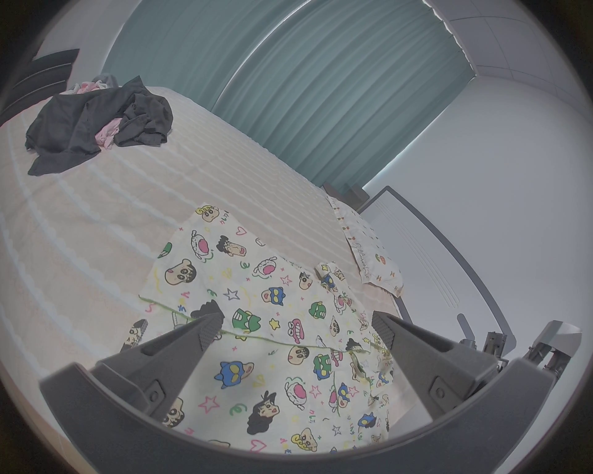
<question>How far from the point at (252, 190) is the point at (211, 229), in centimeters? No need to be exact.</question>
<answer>27 cm</answer>
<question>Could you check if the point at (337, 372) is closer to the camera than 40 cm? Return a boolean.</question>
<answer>true</answer>
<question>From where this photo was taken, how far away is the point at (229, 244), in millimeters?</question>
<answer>309 mm</answer>
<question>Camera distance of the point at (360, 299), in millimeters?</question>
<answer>530 mm</answer>
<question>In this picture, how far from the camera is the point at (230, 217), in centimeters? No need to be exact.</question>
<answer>35 cm</answer>
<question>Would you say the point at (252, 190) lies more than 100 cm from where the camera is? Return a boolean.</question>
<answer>false</answer>
